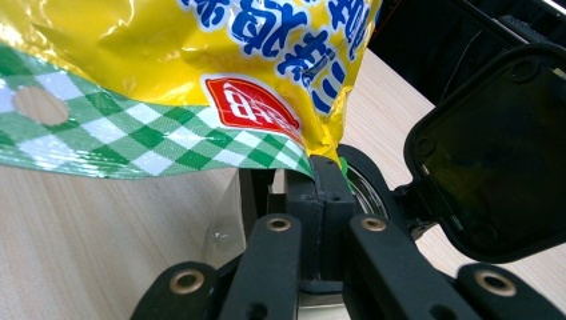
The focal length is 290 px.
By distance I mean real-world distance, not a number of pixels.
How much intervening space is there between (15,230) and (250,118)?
13.6 centimetres

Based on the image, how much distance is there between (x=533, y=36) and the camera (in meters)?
1.207

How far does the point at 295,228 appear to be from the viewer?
70 mm

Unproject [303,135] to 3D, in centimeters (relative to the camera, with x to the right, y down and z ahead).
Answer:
(0.8, -1.0, 11.4)

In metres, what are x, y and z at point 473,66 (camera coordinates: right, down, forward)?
(1.033, -0.509, 1.559)

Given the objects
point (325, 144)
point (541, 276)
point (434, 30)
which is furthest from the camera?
point (434, 30)

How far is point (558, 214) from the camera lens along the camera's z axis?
0.330 feet

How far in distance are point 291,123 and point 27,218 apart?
0.142 meters

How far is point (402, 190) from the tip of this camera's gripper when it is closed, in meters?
0.063

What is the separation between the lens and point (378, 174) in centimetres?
14.7

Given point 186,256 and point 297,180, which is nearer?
point 297,180

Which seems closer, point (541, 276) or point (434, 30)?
point (541, 276)

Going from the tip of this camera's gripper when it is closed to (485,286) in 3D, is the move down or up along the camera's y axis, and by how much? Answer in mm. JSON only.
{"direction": "down", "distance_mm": 17}

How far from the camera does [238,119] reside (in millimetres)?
87

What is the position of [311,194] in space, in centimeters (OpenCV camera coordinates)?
(0.8, 1.0, 8.2)

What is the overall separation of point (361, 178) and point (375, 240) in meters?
0.072

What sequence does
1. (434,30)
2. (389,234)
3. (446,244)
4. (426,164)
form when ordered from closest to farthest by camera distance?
(389,234) → (426,164) → (446,244) → (434,30)

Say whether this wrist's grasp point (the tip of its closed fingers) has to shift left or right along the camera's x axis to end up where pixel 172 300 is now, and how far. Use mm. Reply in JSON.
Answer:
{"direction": "left", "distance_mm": 28}

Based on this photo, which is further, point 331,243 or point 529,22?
point 529,22

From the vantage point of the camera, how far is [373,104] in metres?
0.405

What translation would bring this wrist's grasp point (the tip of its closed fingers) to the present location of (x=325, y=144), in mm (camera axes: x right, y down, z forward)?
(8, -13, 5)

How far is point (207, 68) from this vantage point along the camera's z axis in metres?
0.090

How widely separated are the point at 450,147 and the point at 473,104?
0.021 metres

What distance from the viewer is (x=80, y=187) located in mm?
163

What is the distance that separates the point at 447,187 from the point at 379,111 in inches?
11.09

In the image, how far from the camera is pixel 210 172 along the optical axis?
0.209 m
